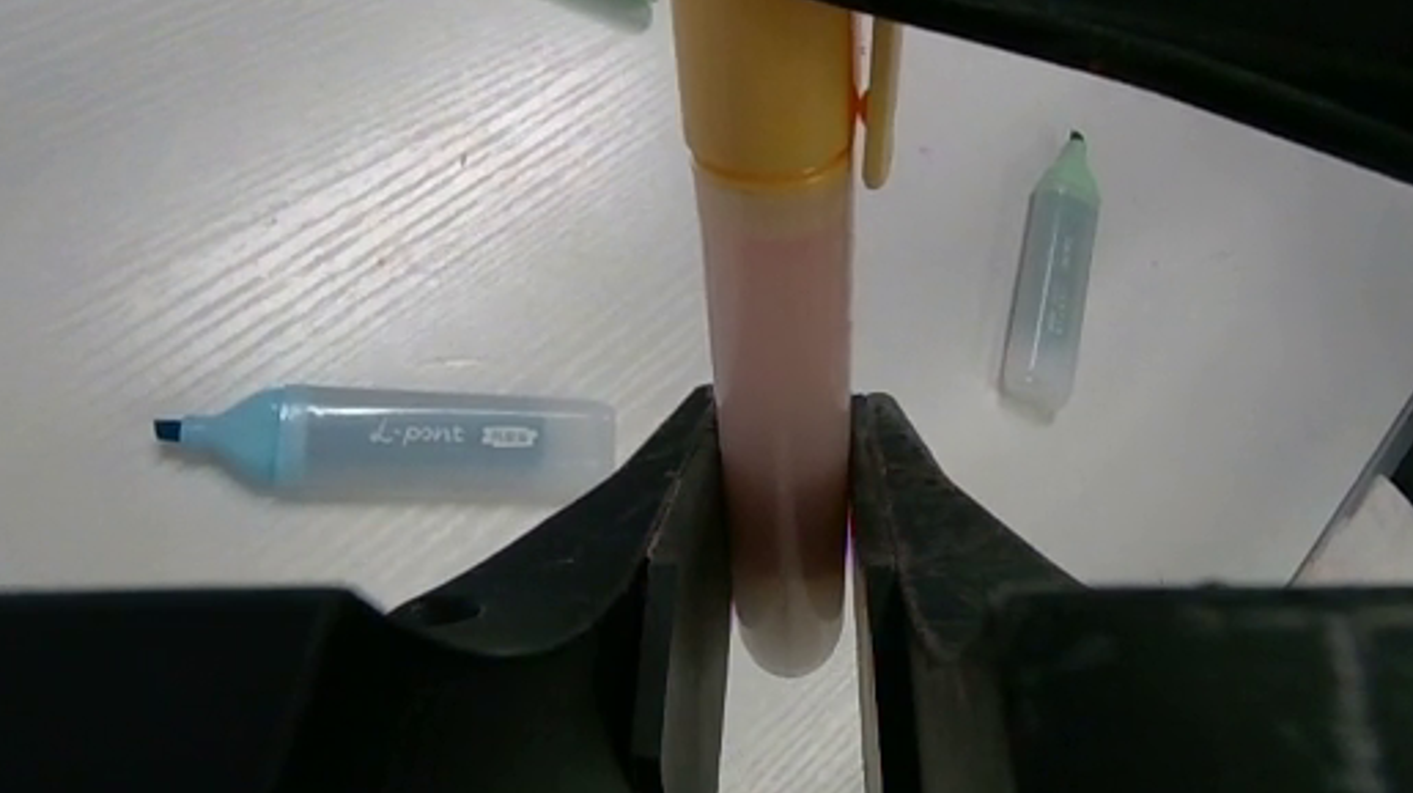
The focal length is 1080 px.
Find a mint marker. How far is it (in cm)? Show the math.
Pixel: (308, 443)
Endpoints: (381, 502), (387, 389)
Span in the image = √((387 − 381)² + (502 − 389)²) = 113 px
True span ≈ 2.8 cm
Depth = focal length × true span ÷ span in the image = 1080 × 2.8 ÷ 113 = 26.8 cm
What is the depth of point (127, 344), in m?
0.246
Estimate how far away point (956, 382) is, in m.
0.338
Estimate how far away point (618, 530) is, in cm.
9.3
